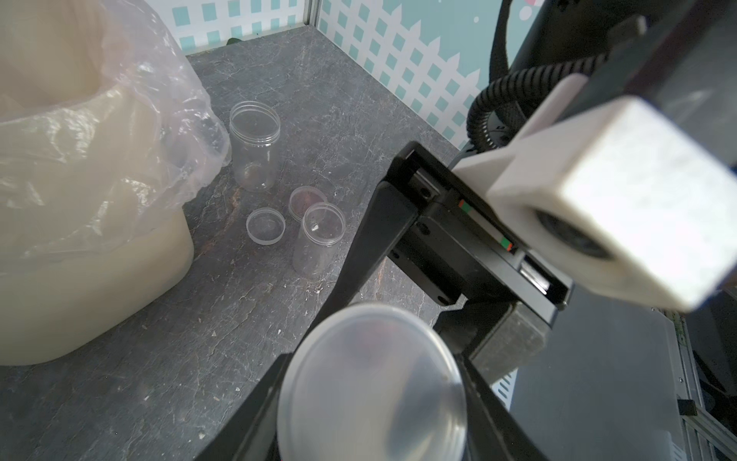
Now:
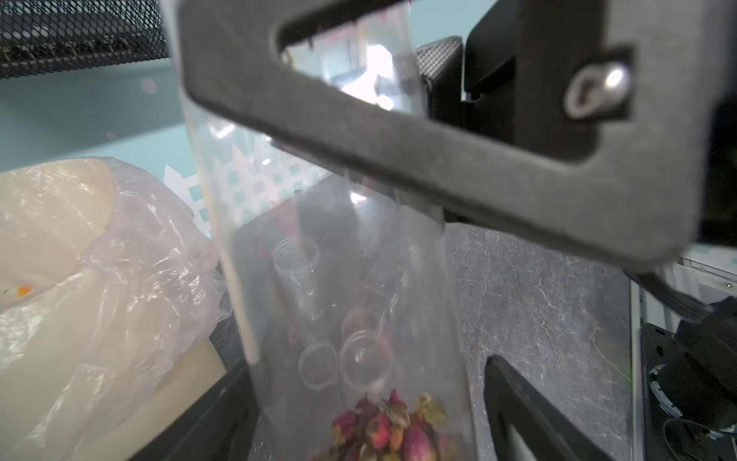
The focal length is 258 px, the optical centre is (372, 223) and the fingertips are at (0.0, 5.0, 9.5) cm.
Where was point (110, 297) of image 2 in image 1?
[145, 123]
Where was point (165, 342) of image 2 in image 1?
[189, 174]
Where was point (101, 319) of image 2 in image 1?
[134, 140]
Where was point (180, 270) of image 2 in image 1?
[203, 113]
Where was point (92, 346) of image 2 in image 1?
[128, 163]
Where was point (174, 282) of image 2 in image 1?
[198, 123]
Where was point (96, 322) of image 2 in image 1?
[127, 142]
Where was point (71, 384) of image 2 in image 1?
[113, 191]
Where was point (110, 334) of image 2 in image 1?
[150, 156]
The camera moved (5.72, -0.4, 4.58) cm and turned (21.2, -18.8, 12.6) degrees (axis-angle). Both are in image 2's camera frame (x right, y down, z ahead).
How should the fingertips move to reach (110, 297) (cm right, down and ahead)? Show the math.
Same point in image 1: (145, 123)
Lens distortion: small
With the camera's turn undone = (145, 123) rotated by (-21.2, 18.8, -12.6) degrees = (267, 264)
Shift in x = 267 - 110 = 157 px
Pixels from centre = 267 - 372 = -105 px
Depth = (focal length × move right - pixels from centre × move ahead) / shift = (258 × 5.72 - (-105) × 4.58) / 157 = (1475.76 - (-480.9)) / 157 = 1956.66 / 157 = 12.5 cm
Right of the camera ≈ -12.8 cm
Down from the camera ≈ 3.4 cm
Offset = (right, down, depth) - fingertips = (-12.8, 3.4, 12.5) - (0.0, 5.0, 9.5) = (-12.8, -1.6, 3.0) cm
Would closing now pinch that exact spot? no
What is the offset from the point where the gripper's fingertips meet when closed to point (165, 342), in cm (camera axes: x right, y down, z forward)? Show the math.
Same point in image 1: (189, 174)
Lens distortion: small
With the camera's turn undone = (189, 174) rotated by (-21.2, 18.8, -12.6) degrees = (297, 298)
Shift in x = 297 - 165 = 132 px
Pixels from centre = 297 - 372 = -75 px
Depth = (focal length × move right - pixels from centre × move ahead) / shift = (258 × 5.72 - (-75) × 4.58) / 132 = (1475.76 - (-343.5)) / 132 = 1819.26 / 132 = 13.8 cm
Right of the camera ≈ -11.1 cm
Down from the camera ≈ 6.0 cm
Offset = (right, down, depth) - fingertips = (-11.1, 6.0, 13.8) - (0.0, 5.0, 9.5) = (-11.1, 1.0, 4.3) cm
Would closing now pinch that exact spot? no
